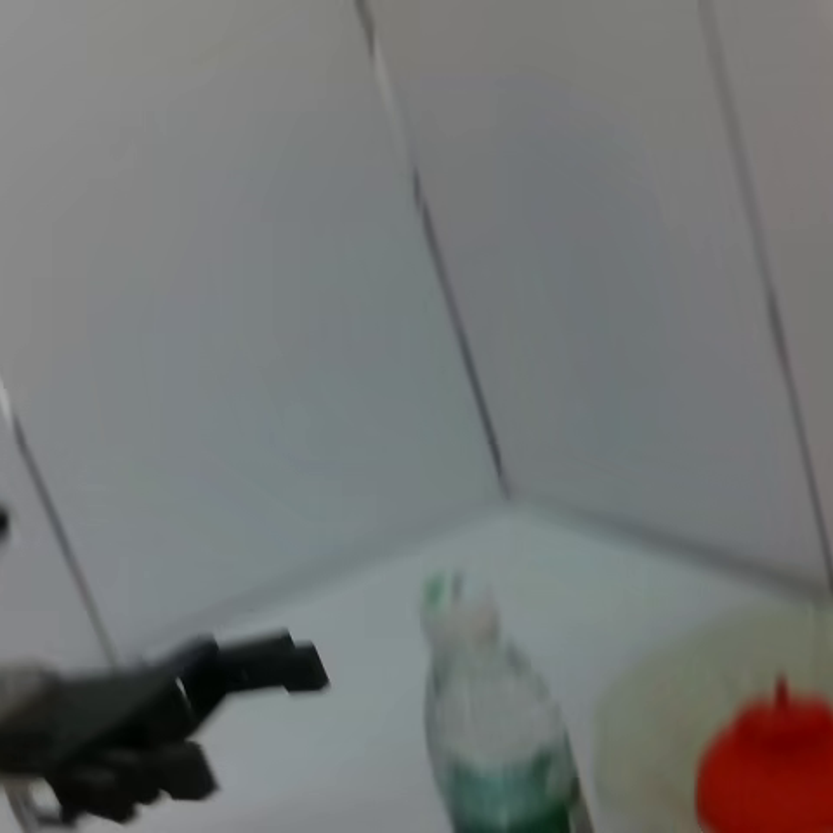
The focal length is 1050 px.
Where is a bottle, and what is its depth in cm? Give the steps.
Position in the image: (498, 748)
Edge pixels: (424, 724), (551, 694)
Apparent span = √((551 − 424)² + (724 − 694)²) = 130 px
Real span ≈ 5.6 cm
Distance = focal length × real span ÷ apparent span = 1050 × 5.6 ÷ 130 = 45.2 cm
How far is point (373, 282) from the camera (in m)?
0.992
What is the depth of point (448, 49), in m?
0.863
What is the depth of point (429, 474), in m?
1.039
